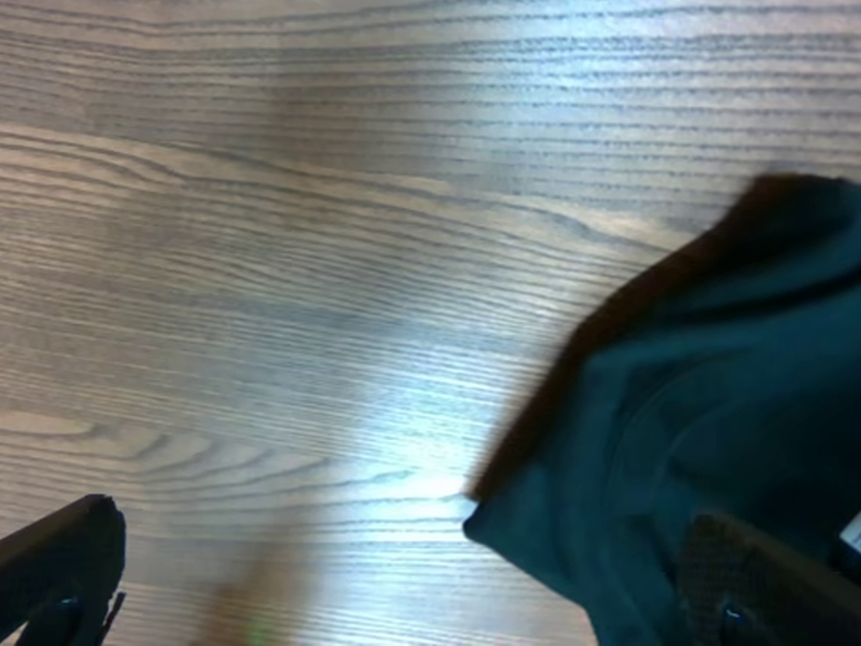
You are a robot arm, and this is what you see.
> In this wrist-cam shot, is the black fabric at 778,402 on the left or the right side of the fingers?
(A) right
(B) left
(A)
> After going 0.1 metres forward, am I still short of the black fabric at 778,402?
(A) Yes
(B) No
(A)
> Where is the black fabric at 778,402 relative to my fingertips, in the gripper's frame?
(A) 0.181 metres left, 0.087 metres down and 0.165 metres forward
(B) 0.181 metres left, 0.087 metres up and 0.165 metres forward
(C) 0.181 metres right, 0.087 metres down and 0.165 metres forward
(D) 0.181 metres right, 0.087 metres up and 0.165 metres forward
(C)
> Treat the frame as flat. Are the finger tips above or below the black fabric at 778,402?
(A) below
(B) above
(A)
